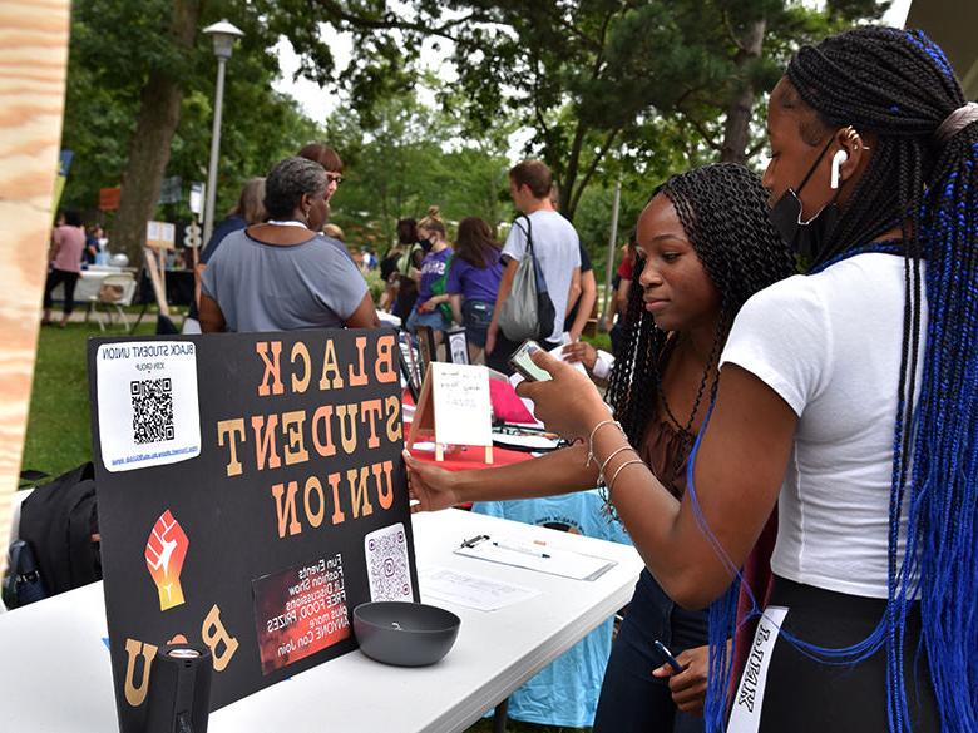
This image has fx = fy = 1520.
(1) how wide is the young woman with braids @ [656, 415], more than 70 cm?
Solution: No.
(2) What depth would a depth sensor at the camera report for the young woman with braids @ [656, 415], in cm?
Solution: 254 cm.
(3) How far into the scene is the gray plastic bowl, counting from the camera, in cm?
Solution: 218 cm.
(4) How long is the gray plastic bowl at its longest point, in cm?
Solution: 15 cm.
